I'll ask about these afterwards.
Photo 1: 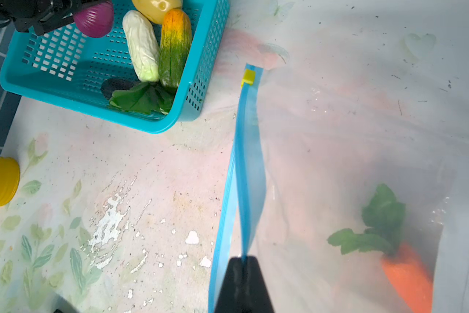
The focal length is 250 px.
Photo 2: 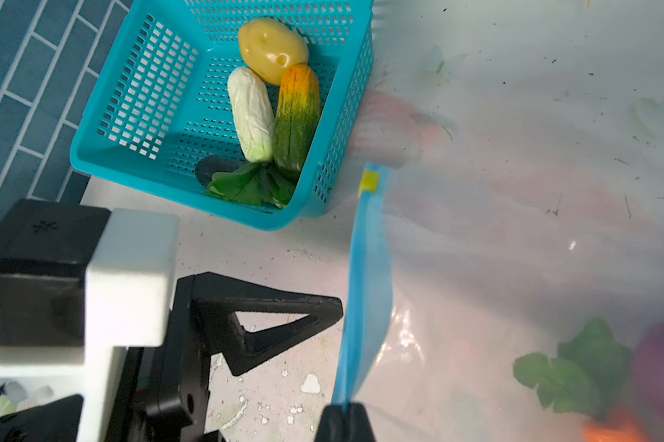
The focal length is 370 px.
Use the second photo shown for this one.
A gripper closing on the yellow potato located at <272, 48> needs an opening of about 65 mm.
